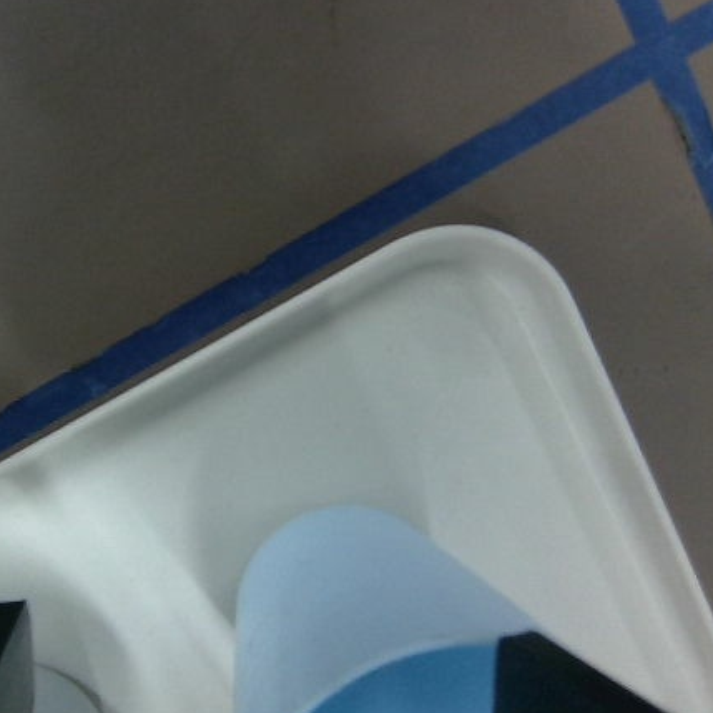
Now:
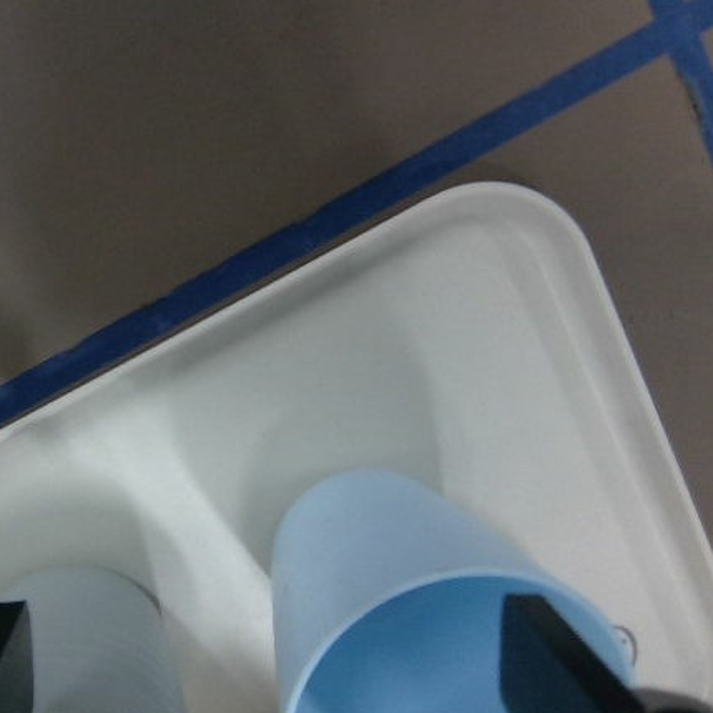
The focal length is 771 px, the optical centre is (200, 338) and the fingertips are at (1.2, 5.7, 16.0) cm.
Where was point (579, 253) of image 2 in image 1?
[560, 303]
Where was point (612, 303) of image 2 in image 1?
[598, 355]
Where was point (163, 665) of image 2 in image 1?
out of view
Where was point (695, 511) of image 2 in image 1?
[687, 556]
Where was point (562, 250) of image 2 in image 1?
[541, 299]
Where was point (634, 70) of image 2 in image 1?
[614, 98]
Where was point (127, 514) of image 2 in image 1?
[62, 598]
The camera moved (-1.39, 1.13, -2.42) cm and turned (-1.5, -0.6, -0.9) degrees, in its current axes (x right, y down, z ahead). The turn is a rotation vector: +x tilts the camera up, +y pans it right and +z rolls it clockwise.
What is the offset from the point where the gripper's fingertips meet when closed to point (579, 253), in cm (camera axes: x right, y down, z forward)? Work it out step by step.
Same point in image 1: (560, 303)
Lens distortion: small
With the camera's turn undone = (560, 303) rotated by (1.5, 0.6, 0.9) degrees = (571, 288)
Disparity in y = 288 - 253 = 35 px
Pixels from centre = 288 - 338 = -50 px
Depth = (focal length * move down - pixels from centre * move ahead) / disparity = (771 * 1.13 - (-50) * (-2.42)) / 35 = (871.23 - 121) / 35 = 750.23 / 35 = 21.4 cm
Right of the camera = (x - centre x) * depth / focal length = (579 - 200) * 21.4 / 771 = 10.5 cm
Down from the camera = (y - centre y) * depth / focal length = (253 - 338) * 21.4 / 771 = -2.4 cm
Offset = (right, down, depth) - fingertips = (10.5, -2.4, 21.4) - (1.2, 5.7, 16.0) = (9.3, -8.1, 5.4) cm
Between the fingers? no
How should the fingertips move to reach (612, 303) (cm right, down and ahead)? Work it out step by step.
Same point in image 1: (598, 355)
Lens distortion: small
With the camera's turn undone = (598, 355) rotated by (1.5, 0.6, 0.9) degrees = (608, 341)
Disparity in y = 341 - 303 = 38 px
Pixels from centre = 341 - 338 = 3 px
Depth = (focal length * move down - pixels from centre * move ahead) / disparity = (771 * 1.13 - 3 * (-2.42)) / 38 = (871.23 - (-7.26)) / 38 = 878.49 / 38 = 23.1 cm
Right of the camera = (x - centre x) * depth / focal length = (612 - 200) * 23.1 / 771 = 12.3 cm
Down from the camera = (y - centre y) * depth / focal length = (303 - 338) * 23.1 / 771 = -1.0 cm
Offset = (right, down, depth) - fingertips = (12.3, -1.0, 23.1) - (1.2, 5.7, 16.0) = (11.1, -6.7, 7.1) cm
Between the fingers? no
